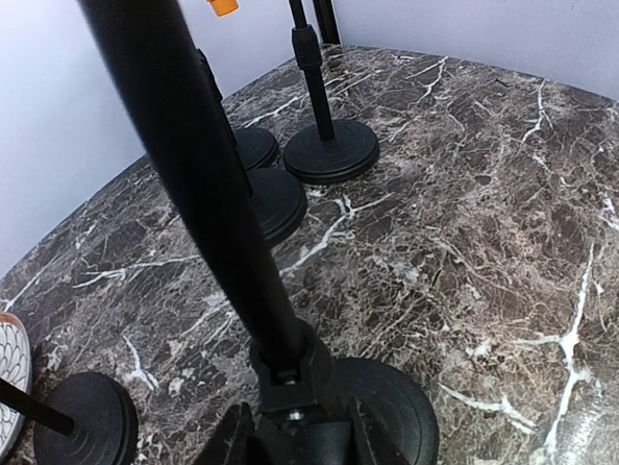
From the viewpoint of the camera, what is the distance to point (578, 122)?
0.349 m

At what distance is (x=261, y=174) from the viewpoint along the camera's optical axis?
1.224 ft

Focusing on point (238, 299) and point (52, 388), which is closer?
point (238, 299)

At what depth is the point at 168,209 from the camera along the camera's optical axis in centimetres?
40.3

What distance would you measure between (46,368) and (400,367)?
1.093 feet

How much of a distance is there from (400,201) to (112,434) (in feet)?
1.028

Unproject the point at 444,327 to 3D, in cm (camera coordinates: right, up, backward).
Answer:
(9.5, -6.7, -23.3)

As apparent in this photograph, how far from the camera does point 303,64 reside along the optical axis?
31.3 centimetres

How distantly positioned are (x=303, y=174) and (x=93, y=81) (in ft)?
1.201

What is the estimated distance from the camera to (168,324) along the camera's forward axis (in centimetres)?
28.6

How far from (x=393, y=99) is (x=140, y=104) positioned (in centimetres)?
47.1

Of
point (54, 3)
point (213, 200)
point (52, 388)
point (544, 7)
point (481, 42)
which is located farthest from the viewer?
point (481, 42)

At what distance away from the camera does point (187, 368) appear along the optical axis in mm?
254

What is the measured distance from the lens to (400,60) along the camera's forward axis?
1.802ft

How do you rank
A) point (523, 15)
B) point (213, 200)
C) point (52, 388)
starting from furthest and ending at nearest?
point (523, 15) > point (52, 388) > point (213, 200)

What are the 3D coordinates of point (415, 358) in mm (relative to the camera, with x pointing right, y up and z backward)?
(72, -84, -224)

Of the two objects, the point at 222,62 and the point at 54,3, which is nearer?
the point at 54,3

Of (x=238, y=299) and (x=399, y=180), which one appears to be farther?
(x=399, y=180)

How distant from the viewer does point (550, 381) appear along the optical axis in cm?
18.4

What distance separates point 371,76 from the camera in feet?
1.724

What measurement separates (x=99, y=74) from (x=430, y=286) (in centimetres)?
52.6

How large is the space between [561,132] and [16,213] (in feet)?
2.478

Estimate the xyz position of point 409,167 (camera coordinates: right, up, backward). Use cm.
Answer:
(10.3, 6.7, -35.6)
